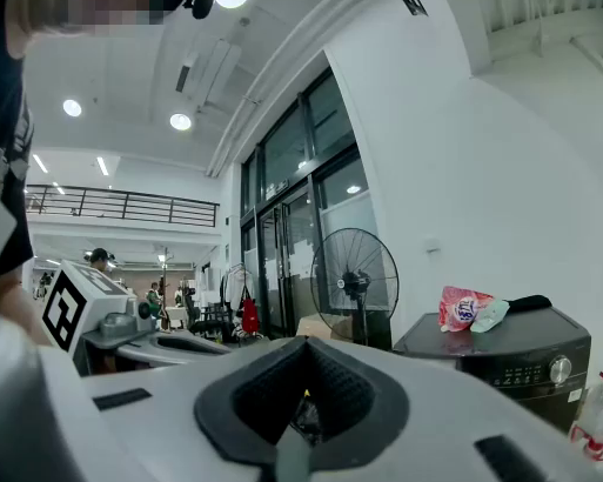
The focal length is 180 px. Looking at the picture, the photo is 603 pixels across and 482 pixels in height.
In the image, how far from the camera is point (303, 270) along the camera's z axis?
2575 millimetres

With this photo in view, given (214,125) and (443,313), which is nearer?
(443,313)

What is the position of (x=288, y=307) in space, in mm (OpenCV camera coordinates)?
(-209, 1056, 2694)

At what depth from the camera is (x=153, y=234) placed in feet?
12.818

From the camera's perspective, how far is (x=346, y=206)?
2.141 metres

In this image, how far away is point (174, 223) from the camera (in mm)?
4190

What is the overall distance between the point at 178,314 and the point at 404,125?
227.44 inches

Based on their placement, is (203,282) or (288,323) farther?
(203,282)

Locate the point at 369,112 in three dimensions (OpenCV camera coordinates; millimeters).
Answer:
(668, -1295, 1494)

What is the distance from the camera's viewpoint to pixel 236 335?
9.792 feet

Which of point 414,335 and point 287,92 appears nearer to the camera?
point 414,335

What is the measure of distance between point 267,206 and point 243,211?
130.5cm

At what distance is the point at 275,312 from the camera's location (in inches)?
117.77

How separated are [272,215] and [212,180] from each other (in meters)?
3.216

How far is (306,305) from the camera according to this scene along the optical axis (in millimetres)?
2468

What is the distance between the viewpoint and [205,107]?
11.003ft

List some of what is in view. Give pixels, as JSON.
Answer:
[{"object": "machine", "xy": [515, 353]}]

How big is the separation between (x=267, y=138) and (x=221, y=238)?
2848mm
